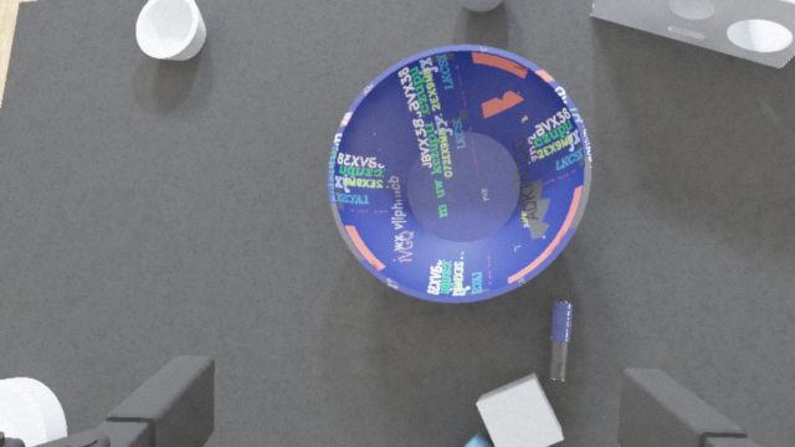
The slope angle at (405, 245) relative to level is 48°.
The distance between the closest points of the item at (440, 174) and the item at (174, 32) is 15 cm.
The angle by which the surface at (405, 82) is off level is 60°.
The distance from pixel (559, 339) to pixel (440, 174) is 12 cm.
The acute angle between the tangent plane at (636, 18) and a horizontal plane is 90°.
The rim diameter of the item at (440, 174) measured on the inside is 14 cm.
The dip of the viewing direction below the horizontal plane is 74°.
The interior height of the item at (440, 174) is 4 cm.
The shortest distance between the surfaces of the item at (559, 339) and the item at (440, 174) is 3 cm.
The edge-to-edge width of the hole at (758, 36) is 3 cm.
